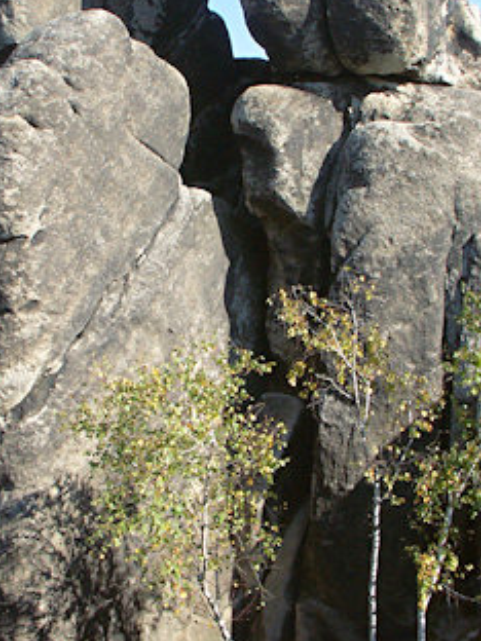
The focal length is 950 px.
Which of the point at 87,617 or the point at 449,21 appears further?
the point at 449,21

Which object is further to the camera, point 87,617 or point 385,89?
point 385,89

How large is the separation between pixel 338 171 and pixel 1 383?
8100 mm

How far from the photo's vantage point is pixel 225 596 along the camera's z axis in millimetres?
18093

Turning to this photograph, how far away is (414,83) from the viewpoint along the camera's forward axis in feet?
69.8

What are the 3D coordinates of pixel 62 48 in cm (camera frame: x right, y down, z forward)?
(-357, -546, 1872)

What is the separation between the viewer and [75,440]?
17813 millimetres

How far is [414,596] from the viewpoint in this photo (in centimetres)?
1763

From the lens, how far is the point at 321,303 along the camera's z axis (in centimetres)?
1526

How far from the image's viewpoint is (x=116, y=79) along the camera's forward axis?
63.7 ft

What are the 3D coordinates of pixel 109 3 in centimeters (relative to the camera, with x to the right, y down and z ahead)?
(-337, -821, 2413)

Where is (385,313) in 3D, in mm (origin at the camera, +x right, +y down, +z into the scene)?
(2740, -143, 18079)

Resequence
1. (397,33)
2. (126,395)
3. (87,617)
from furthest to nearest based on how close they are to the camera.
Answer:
(397,33) > (87,617) > (126,395)

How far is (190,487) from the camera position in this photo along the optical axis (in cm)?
1566

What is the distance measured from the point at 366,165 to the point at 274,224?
9.43 ft

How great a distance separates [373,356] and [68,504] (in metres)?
6.00

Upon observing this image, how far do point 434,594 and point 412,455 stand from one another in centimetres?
326

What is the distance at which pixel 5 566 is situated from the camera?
16.6 m

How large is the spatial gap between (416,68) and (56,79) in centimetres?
810

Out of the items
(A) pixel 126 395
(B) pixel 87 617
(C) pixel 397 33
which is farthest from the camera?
(C) pixel 397 33

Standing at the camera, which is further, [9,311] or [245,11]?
[245,11]

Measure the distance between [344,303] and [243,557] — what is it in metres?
5.46

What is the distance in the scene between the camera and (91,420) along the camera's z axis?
48.4ft
